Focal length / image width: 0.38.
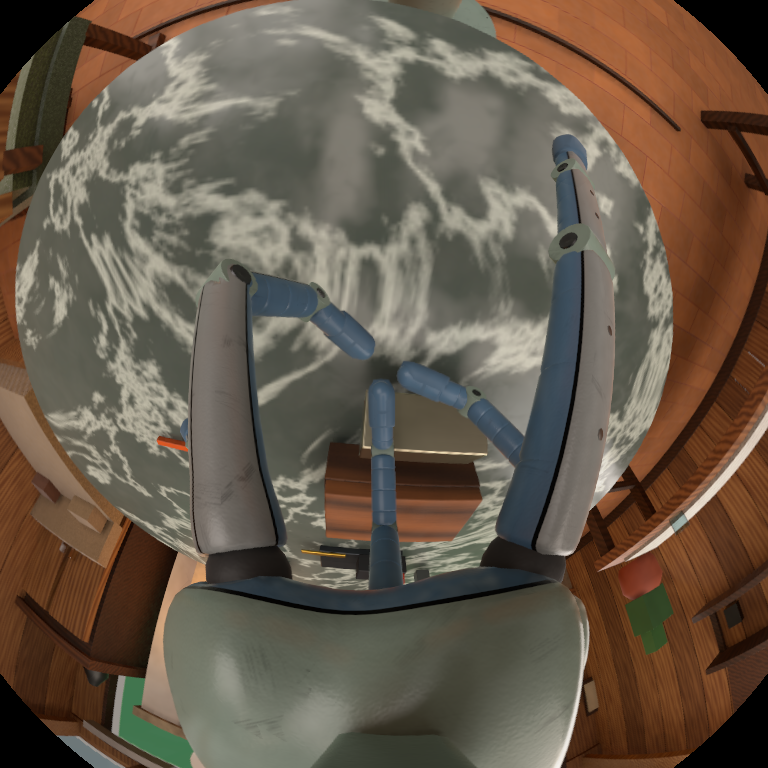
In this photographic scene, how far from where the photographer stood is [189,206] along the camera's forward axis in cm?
16.6

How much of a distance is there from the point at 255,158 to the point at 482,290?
0.21m

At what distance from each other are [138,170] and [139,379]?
0.23 m

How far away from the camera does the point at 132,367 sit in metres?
0.25

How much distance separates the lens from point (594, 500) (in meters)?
0.45

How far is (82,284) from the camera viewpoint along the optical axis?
184 mm

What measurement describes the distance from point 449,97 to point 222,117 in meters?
0.17

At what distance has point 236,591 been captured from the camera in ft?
0.09

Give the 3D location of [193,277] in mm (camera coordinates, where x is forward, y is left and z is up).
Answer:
(202, 165, 92)

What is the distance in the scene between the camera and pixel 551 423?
0.04 m

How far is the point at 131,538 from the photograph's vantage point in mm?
1620

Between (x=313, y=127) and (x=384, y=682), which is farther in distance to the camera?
(x=313, y=127)

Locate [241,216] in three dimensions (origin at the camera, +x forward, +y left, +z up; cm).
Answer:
(17.8, 10.9, 12.8)

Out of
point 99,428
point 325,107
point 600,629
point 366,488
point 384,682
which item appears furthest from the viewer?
point 600,629

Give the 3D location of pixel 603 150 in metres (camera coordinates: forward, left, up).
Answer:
(0.136, -0.186, 0.198)

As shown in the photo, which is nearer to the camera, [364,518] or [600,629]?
[364,518]

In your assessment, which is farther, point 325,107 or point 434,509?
point 434,509

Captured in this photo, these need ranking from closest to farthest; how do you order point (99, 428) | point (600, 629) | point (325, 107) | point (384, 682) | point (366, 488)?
point (384, 682), point (325, 107), point (366, 488), point (99, 428), point (600, 629)

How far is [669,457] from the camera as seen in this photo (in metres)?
1.75

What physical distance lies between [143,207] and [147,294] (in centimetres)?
8.5

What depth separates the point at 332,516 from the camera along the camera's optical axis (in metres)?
0.27

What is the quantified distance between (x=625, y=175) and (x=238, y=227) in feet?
1.11

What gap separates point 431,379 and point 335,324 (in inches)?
2.18
